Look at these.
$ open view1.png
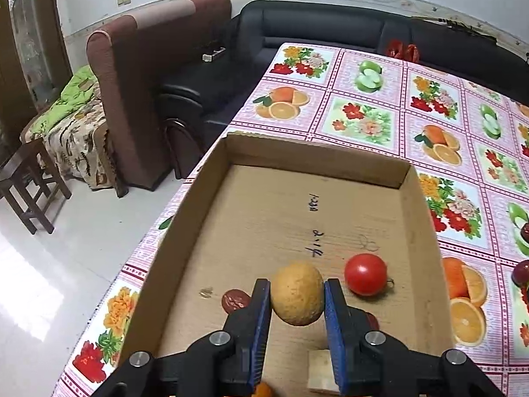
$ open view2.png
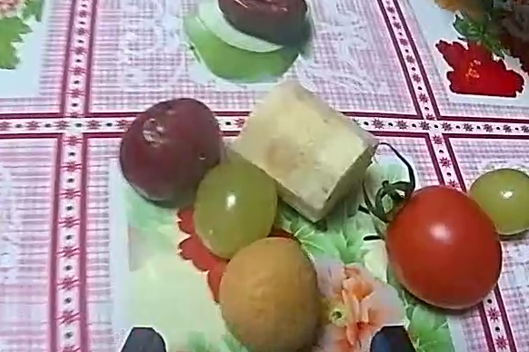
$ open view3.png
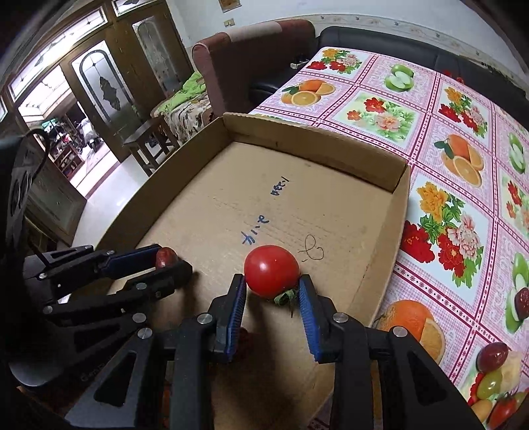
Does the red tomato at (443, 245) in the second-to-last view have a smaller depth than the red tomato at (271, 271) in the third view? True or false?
False

